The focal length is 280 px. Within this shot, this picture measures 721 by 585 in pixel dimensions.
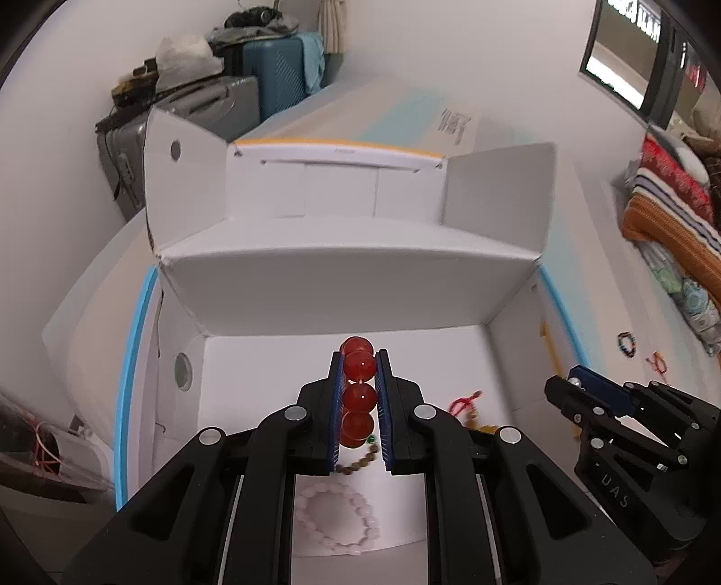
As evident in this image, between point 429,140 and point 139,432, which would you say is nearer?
point 139,432

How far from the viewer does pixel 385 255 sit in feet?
0.65

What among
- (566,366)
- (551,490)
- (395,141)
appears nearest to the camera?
(551,490)

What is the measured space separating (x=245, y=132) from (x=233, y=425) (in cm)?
78.2

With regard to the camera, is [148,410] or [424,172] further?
[424,172]

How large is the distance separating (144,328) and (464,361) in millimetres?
298

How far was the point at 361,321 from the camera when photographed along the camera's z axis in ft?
0.88

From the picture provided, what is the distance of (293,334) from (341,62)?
1215 mm

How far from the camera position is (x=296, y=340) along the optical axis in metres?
0.27

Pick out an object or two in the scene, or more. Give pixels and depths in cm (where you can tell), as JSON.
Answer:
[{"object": "red cord bracelet", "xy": [466, 400]}, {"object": "pale pink bracelet", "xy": [338, 517]}, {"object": "red bead bracelet", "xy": [358, 396]}, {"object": "open white box", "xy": [342, 288], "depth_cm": 22.3}]

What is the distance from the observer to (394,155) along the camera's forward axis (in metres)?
0.38

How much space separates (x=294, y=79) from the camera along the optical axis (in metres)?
0.71

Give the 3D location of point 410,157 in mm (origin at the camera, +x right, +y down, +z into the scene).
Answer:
(80, -213, 384)

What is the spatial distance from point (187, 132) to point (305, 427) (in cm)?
27.3

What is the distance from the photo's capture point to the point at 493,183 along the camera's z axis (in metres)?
0.29

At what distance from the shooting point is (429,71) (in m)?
0.81

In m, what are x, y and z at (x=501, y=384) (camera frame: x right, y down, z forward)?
(0.161, 0.099, 0.270)

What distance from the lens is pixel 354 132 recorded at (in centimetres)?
62.8
